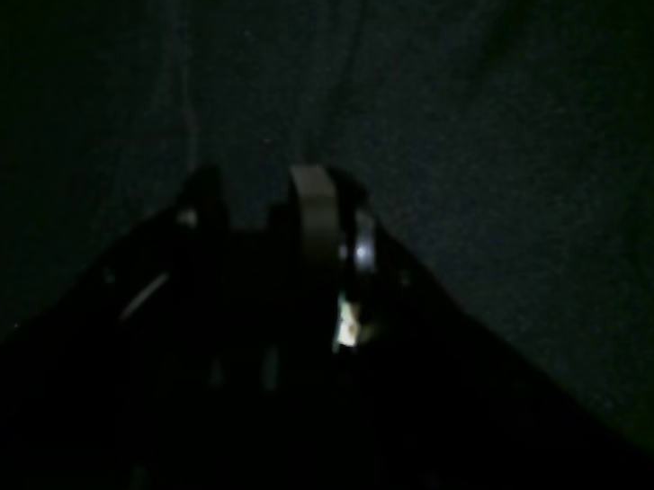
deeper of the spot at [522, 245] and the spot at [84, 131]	spot at [84, 131]
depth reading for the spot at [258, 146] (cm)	18.4
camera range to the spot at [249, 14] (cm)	19.4
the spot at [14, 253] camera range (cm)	19.1
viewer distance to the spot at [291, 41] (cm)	18.9
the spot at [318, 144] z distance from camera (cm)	18.1
